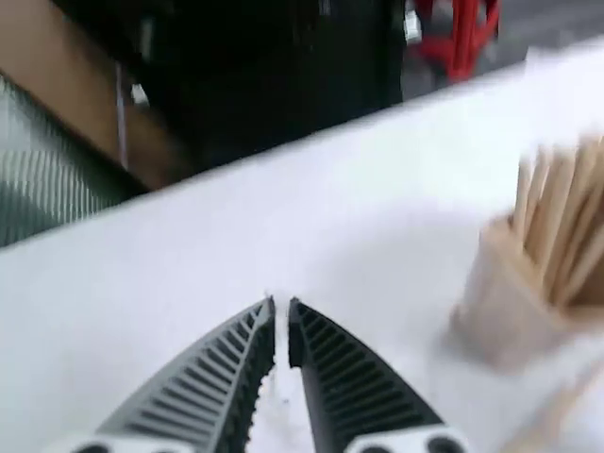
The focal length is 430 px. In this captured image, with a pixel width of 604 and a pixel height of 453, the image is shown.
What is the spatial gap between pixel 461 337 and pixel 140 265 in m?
0.306

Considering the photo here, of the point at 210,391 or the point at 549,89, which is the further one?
the point at 549,89

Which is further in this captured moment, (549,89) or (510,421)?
(549,89)

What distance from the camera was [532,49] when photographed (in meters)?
1.135

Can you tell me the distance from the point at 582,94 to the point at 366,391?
1.538ft

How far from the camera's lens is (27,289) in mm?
448

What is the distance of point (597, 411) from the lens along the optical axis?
309 millimetres

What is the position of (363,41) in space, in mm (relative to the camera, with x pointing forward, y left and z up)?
(606, -99, 254)

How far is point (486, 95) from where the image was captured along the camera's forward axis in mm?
452

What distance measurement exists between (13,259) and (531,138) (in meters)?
0.556

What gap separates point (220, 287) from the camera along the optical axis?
1.333 feet

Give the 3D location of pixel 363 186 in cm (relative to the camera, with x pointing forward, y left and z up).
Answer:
(42.9, -7.1, 3.5)

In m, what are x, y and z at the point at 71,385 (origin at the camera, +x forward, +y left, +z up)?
(0.391, 0.201, -0.149)

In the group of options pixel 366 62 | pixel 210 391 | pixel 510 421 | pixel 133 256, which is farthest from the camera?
pixel 366 62

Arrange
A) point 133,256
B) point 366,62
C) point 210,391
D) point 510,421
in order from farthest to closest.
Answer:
point 366,62 → point 133,256 → point 510,421 → point 210,391

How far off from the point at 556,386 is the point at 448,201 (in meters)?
0.173

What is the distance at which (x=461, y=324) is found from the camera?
1.154 ft

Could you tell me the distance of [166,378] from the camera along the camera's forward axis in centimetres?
9.6

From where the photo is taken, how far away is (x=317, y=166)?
44.9cm

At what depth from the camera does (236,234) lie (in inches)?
16.87

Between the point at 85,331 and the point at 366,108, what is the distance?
0.535 m

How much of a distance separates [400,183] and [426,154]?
42 millimetres

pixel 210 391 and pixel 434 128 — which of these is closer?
pixel 210 391
